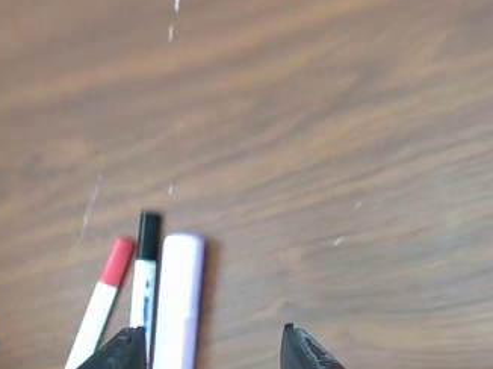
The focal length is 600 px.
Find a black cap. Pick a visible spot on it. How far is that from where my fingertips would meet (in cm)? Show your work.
Where the fingertips would meet: pixel (210, 341), depth ~ 14.9 cm
Black cap: pixel (148, 241), depth ~ 35.4 cm
Forward = object depth - fingertip depth = 35.4 - 14.9 = 20.5 cm
Right of the fingertips ~ -3.9 cm
Down from the fingertips ~ -3.5 cm
Distance = sqrt(forward**2 + right**2 + down**2) = sqrt(20.5**2 + (-3.9)**2 + (-3.5)**2) = 21.2 cm
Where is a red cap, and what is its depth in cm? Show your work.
Location: (118, 260)
Opposite edges: (109, 285), (127, 238)
Size in pixels = sqrt((127 - 109)**2 + (285 - 238)**2) = 50 px
Real size ~ 3.0 cm
Depth = focal length * real size / size in pixels = 600 * 3.0 / 50 = 36.0 cm
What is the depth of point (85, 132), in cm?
38.7
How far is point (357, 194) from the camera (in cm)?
31.6
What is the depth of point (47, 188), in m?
0.40
